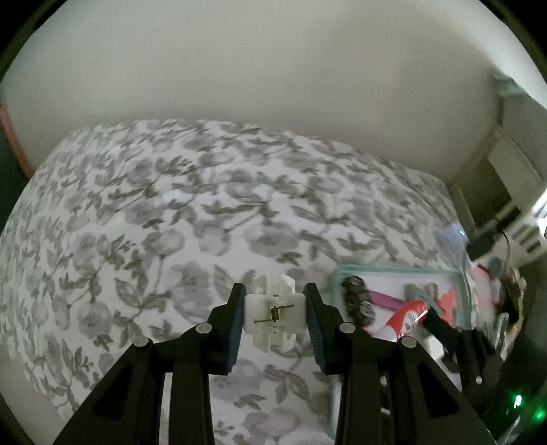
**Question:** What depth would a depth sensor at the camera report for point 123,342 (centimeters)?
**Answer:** 19.6 cm

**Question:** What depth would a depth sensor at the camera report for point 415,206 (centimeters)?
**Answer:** 38.4 cm

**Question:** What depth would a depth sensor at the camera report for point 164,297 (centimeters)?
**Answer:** 23.8 cm

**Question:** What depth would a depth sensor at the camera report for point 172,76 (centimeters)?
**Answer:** 36.2 cm

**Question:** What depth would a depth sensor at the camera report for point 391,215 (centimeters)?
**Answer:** 35.6 cm

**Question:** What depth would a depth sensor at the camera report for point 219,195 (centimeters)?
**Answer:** 32.8 cm

